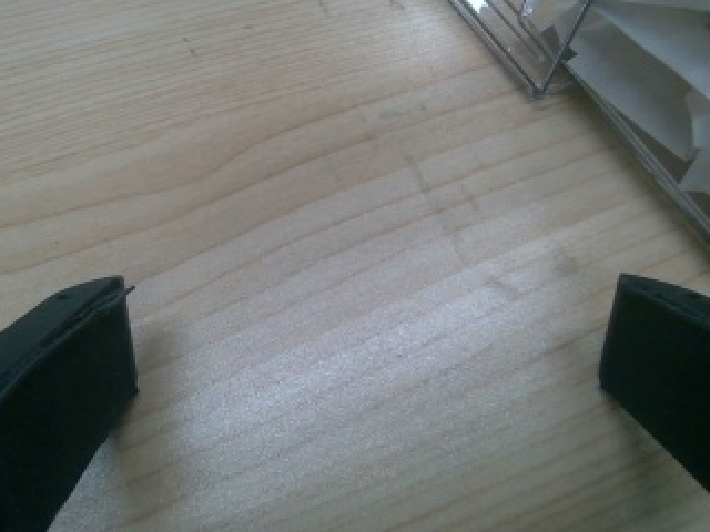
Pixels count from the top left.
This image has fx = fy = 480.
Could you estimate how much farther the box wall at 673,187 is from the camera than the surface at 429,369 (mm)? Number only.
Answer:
21
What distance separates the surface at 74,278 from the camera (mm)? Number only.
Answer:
112
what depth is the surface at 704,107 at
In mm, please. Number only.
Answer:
112
